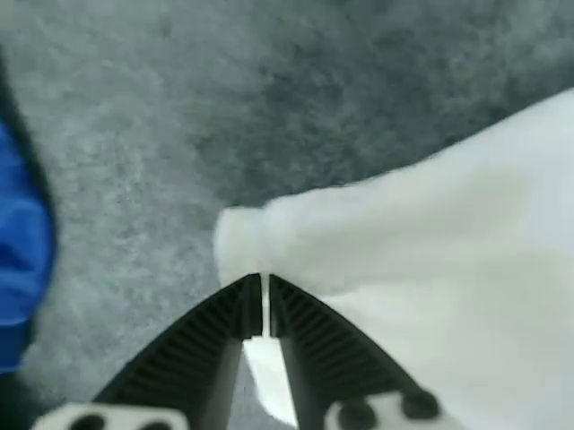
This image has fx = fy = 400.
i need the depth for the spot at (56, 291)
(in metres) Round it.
0.15
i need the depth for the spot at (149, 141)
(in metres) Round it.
0.13
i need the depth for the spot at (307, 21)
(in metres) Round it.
0.12
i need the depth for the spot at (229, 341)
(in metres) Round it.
0.10
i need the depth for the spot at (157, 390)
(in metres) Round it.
0.08
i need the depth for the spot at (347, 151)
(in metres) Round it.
0.13
